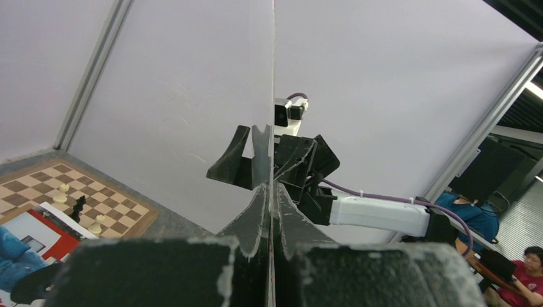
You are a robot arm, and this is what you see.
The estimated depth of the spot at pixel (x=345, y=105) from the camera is 0.785 metres.
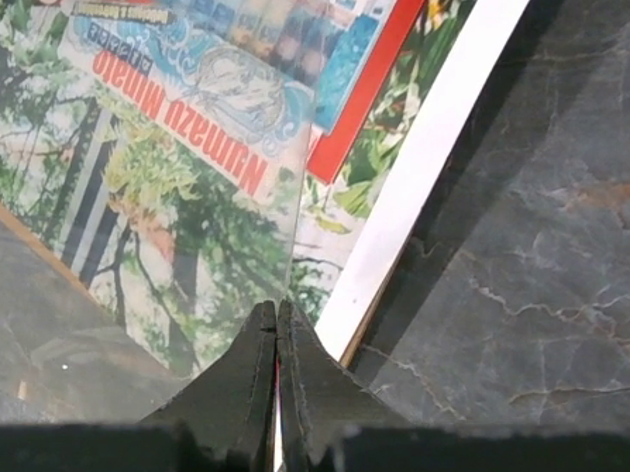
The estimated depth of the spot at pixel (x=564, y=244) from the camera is 0.192 metres.
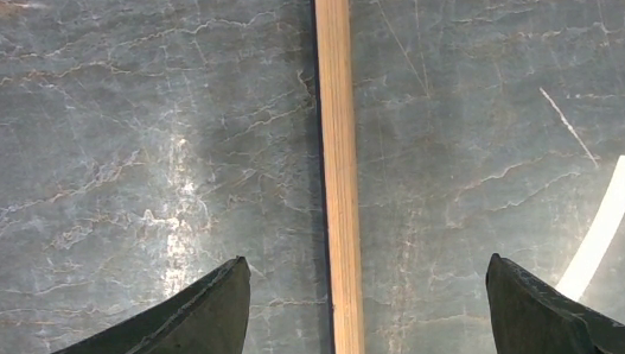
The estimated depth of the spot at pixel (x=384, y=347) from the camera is 0.317 metres.
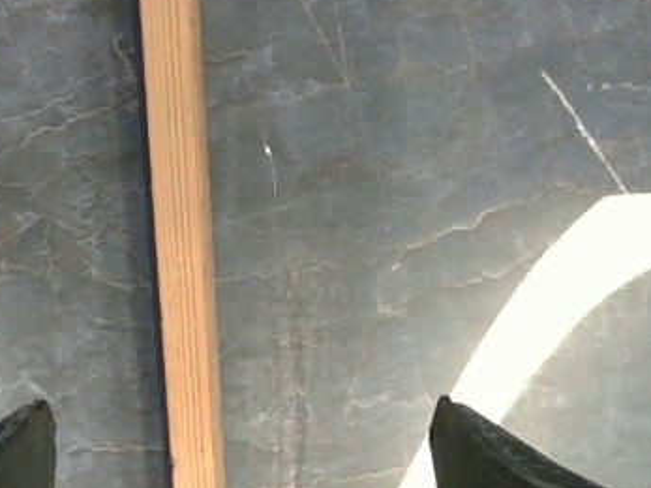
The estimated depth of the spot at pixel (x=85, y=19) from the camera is 0.247 metres.
